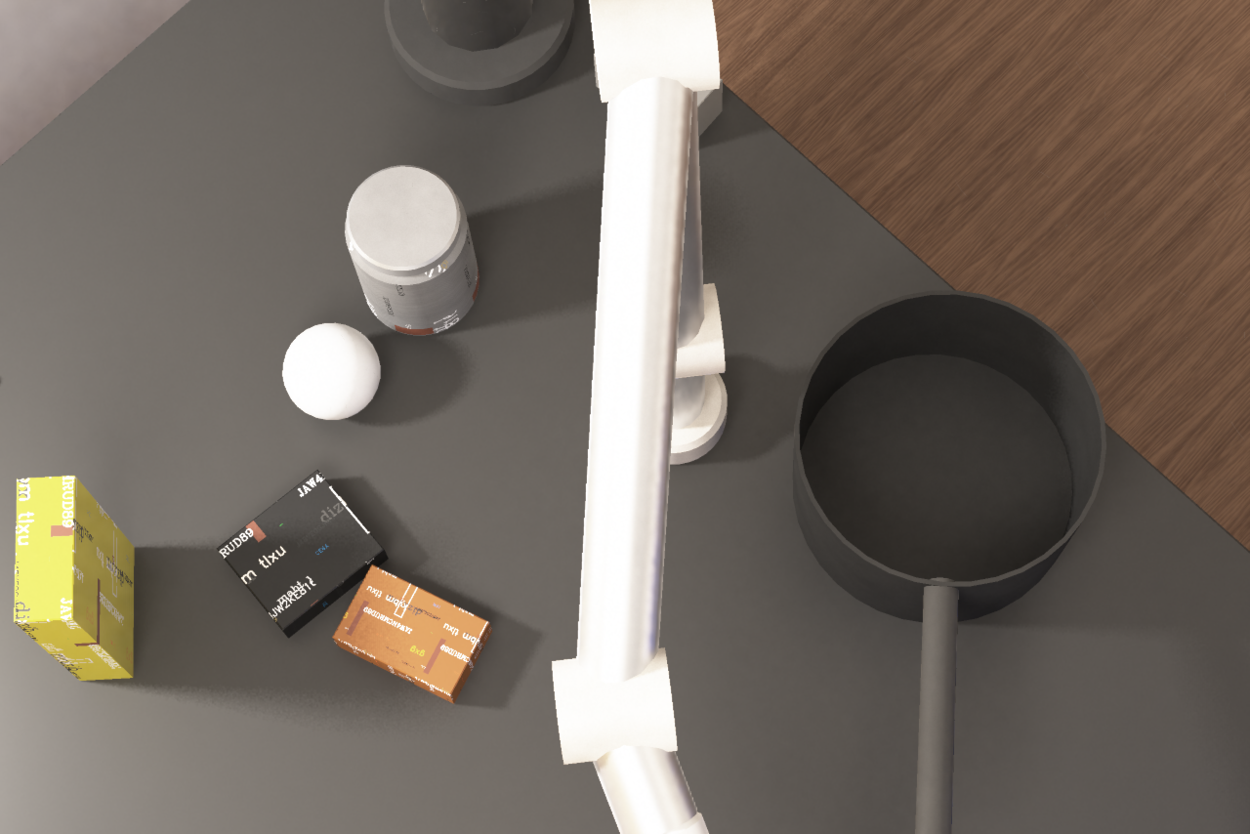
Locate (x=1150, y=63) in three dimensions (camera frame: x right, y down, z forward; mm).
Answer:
(527, -354, 2522)

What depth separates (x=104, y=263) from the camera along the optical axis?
1.793m

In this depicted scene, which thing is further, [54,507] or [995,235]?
[995,235]

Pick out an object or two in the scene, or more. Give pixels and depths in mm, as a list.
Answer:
- pot (944, 478): 1724 mm

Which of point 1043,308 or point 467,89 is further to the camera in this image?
point 1043,308

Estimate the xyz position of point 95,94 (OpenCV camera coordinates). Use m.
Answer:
(-0.386, -0.235, 1.833)

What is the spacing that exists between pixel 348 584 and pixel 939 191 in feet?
3.240

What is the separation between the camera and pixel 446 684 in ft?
5.461

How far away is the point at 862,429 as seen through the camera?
173.6cm

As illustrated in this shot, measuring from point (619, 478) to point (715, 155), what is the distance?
0.536 metres

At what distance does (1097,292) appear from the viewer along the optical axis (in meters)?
2.449

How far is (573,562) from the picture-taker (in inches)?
67.59

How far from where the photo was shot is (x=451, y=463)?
1741 mm

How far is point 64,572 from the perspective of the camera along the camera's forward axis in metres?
1.543

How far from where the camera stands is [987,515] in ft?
5.627

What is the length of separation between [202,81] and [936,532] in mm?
624

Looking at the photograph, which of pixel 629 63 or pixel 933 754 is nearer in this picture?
pixel 629 63

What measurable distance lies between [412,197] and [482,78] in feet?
0.531
